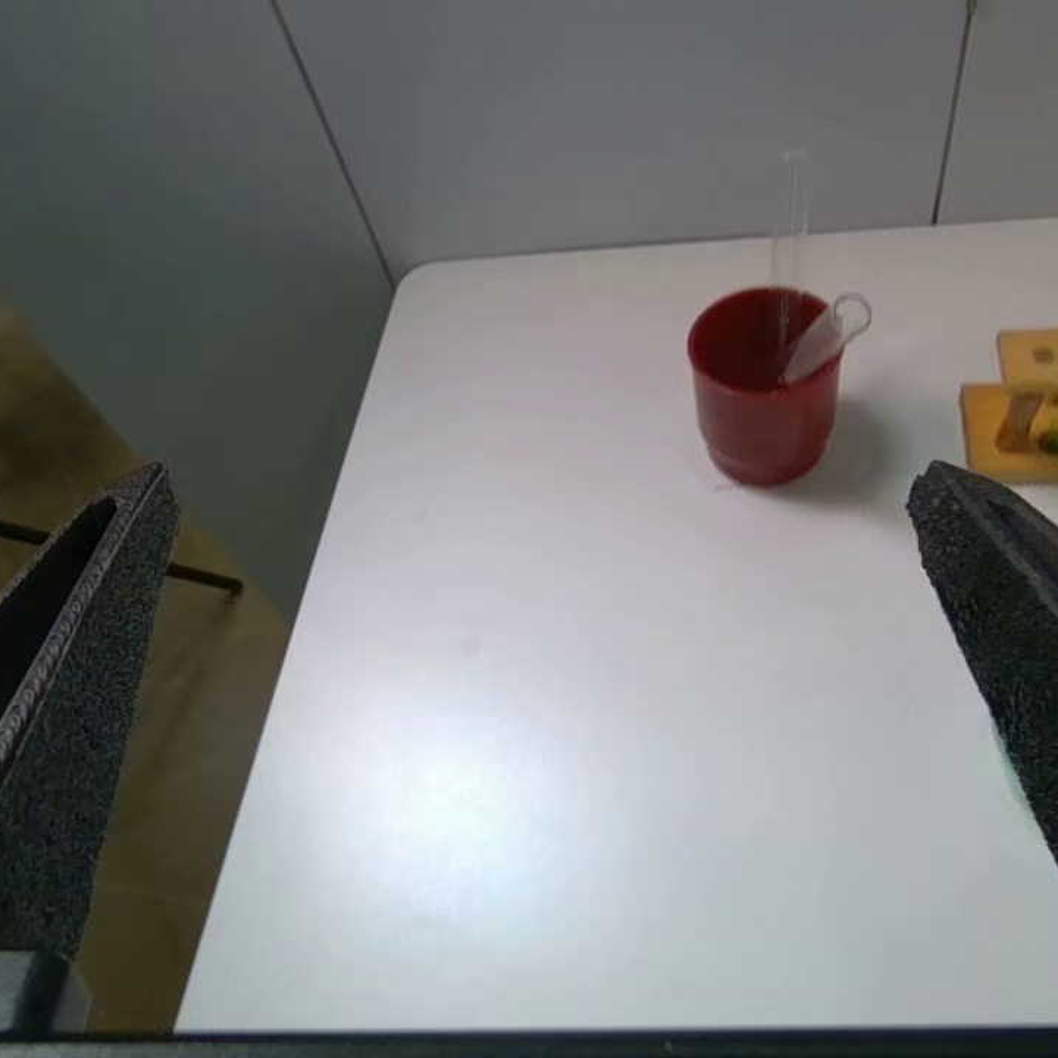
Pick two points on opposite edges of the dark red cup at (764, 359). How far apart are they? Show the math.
True size ≈ 11.2 cm
Endpoints: (755, 288), (782, 483)
Apparent size = √((782 − 755)² + (483 − 288)²) = 197 px
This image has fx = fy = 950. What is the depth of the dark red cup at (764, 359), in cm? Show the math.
Depth = focal length × true size / apparent size = 950 × 11.2 / 197 = 54.0 cm
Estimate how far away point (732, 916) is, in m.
0.44
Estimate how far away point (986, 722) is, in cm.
45.9
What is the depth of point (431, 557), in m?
0.60
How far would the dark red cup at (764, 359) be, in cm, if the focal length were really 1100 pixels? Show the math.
Depth = focal length × true size / apparent size = 1100 × 11.2 / 197 = 62.5 cm
